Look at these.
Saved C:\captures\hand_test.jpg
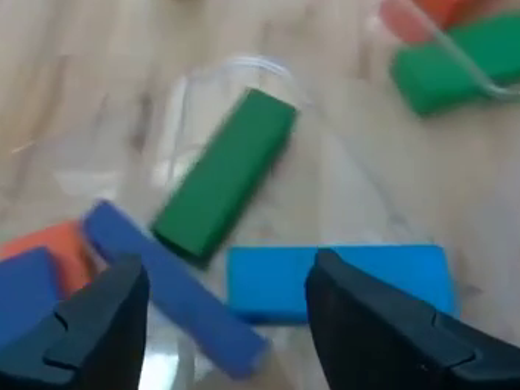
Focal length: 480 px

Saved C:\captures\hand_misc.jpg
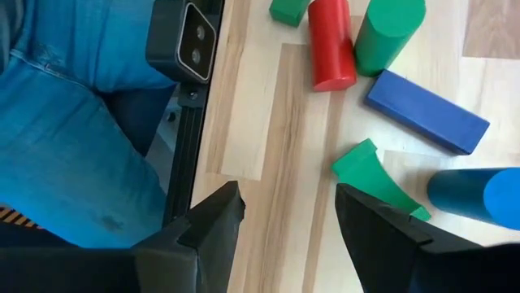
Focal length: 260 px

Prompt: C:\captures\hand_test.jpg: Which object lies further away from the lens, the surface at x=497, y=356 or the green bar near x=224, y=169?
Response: It would be the green bar near x=224, y=169.

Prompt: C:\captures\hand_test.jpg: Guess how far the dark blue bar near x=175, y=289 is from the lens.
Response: About 16.2 cm.

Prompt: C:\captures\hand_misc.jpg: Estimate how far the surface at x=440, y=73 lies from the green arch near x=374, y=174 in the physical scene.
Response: Straight line: 8.8 cm.

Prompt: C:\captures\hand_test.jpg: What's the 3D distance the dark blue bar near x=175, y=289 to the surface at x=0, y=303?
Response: My estimate is 6.0 cm.

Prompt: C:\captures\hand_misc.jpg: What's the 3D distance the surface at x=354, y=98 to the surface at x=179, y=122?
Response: My estimate is 13.9 cm.

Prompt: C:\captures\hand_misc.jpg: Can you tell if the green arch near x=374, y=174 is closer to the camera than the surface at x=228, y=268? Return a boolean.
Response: False

